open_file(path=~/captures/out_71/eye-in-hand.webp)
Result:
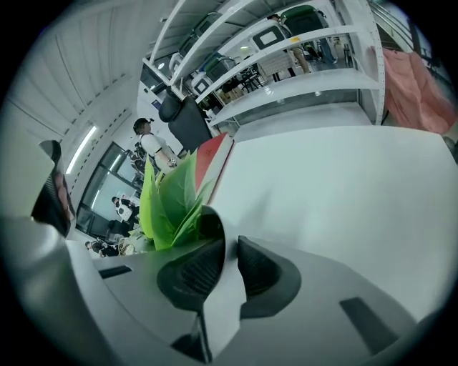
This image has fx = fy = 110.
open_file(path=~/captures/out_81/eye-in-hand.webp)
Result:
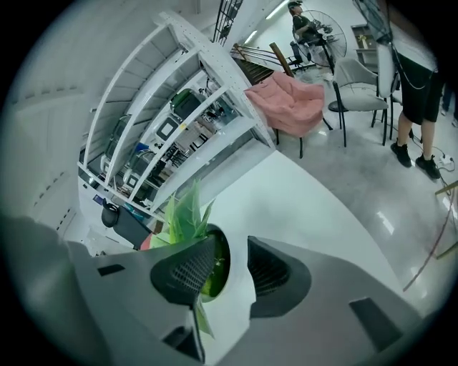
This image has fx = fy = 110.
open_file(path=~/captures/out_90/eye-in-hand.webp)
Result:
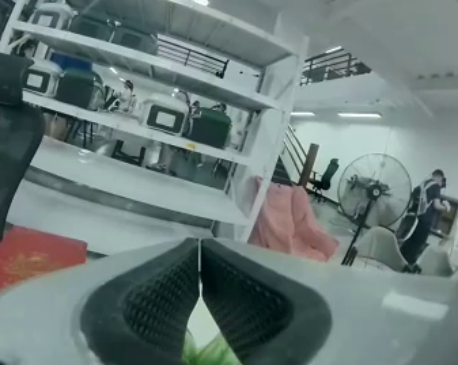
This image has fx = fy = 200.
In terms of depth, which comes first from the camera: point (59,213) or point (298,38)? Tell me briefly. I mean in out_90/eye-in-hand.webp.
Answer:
Should be point (59,213).
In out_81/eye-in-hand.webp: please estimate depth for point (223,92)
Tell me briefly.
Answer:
Around 770 mm.
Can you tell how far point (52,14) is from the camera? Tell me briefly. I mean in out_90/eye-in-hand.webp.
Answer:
Close to 741 mm.
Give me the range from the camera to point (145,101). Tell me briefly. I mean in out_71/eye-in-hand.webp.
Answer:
I'd estimate 2856 mm.
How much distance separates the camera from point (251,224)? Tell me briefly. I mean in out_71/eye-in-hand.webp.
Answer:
It's about 193 mm away.
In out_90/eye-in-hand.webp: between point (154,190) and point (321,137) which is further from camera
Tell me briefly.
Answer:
I'd go with point (321,137).
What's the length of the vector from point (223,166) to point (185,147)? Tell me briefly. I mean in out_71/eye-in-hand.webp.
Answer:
That's roughly 747 mm.
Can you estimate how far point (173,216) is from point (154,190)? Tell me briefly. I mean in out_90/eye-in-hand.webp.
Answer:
Around 639 mm.
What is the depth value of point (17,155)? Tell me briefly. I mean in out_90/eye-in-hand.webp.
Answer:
Close to 403 mm.
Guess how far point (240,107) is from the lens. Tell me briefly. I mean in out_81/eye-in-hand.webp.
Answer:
The depth is 1234 mm.
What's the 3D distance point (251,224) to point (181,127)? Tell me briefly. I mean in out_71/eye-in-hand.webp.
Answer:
My estimate is 861 mm.
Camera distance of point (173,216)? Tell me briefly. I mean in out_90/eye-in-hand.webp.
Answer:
The camera is 1977 mm from point (173,216).
